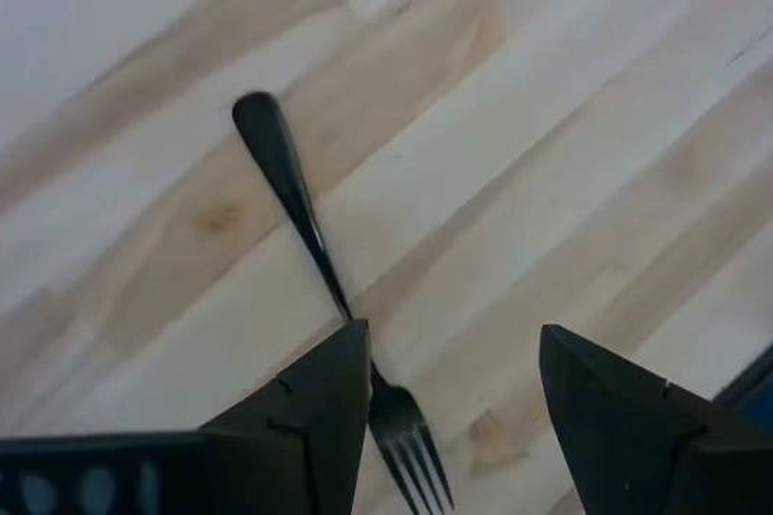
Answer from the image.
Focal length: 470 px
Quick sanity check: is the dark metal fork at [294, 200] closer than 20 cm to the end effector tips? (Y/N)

Y.

